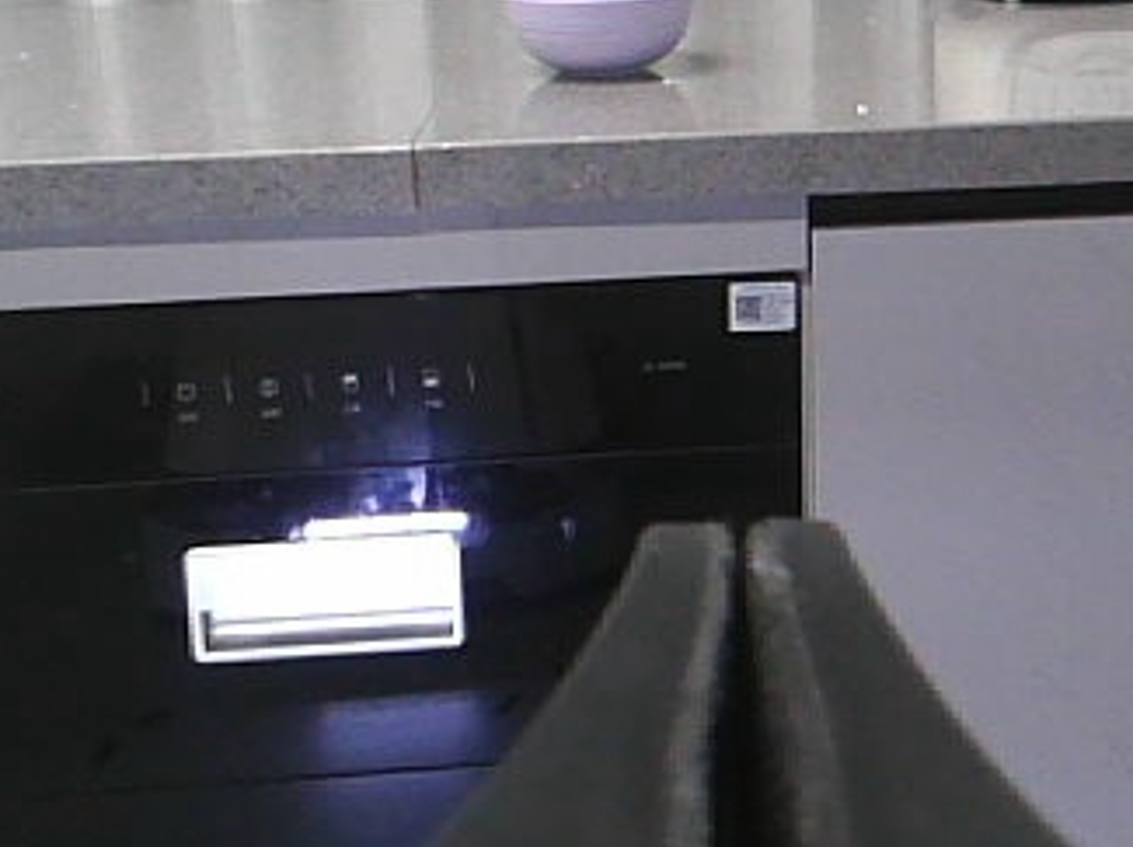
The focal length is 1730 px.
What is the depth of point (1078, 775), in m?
1.117
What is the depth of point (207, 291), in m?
0.992
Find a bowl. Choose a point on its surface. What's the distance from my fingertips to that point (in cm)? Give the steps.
Where the fingertips would meet: pixel (744, 645), depth ≈ 12.0 cm
Bowl: pixel (611, 19), depth ≈ 111.3 cm
Forward = object depth - fingertip depth = 111.3 - 12.0 = 99.3 cm
Right of the fingertips ≈ -8.5 cm
Down from the fingertips ≈ -15.6 cm
Straight-line distance = √(forward² + right² + down²) = √(99.3² + (-8.5)² + (-15.6)²) = 100.9 cm
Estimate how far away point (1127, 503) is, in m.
1.067
